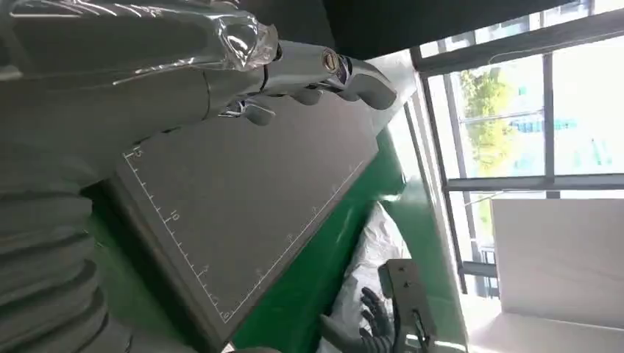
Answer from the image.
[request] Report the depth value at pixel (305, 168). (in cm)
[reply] I'd estimate 35.4 cm.
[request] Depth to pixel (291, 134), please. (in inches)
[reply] The camera is 13.3 in from pixel (291, 134).
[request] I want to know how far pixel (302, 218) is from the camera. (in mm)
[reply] It's about 347 mm away.
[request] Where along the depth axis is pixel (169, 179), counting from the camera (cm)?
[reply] Approximately 23.1 cm.
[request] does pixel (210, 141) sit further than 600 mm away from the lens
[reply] nope
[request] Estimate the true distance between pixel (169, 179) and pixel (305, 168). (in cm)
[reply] It comes to 15.6 cm.
